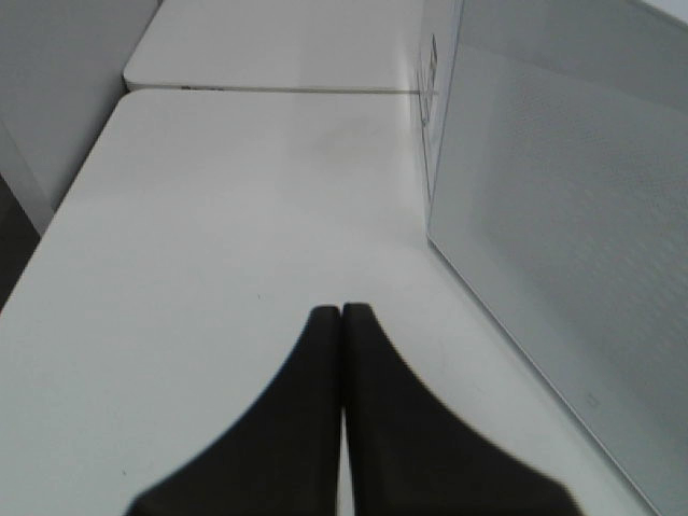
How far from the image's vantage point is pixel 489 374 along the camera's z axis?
1.194ft

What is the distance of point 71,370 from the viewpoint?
1.221 ft

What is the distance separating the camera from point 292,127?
57.0 centimetres

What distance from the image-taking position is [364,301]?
0.408 meters

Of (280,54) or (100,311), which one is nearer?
(100,311)

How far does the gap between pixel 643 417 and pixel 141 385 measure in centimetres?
30.3

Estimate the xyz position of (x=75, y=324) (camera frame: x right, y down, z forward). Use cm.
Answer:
(-19.9, 4.9, 39.9)

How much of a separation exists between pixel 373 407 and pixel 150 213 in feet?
1.456

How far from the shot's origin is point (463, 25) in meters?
0.310

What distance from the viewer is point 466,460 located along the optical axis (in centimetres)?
6.4

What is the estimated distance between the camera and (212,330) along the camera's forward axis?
392mm

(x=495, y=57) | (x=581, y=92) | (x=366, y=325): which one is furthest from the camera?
(x=495, y=57)

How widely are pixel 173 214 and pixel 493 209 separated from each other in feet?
0.933

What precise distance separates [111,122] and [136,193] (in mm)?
137

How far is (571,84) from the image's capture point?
0.826 ft

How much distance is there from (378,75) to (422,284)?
1.071 ft

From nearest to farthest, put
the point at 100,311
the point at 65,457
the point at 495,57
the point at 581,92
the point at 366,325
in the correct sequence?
the point at 366,325 < the point at 581,92 < the point at 495,57 < the point at 65,457 < the point at 100,311

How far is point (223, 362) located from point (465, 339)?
0.171m

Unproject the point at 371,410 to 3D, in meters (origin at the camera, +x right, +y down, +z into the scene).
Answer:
(0.004, 0.023, 0.080)

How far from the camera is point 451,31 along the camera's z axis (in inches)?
12.74

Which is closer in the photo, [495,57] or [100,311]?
[495,57]

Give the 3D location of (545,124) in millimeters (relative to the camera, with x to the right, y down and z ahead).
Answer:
(106, -70, 279)

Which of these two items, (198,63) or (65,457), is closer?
(65,457)
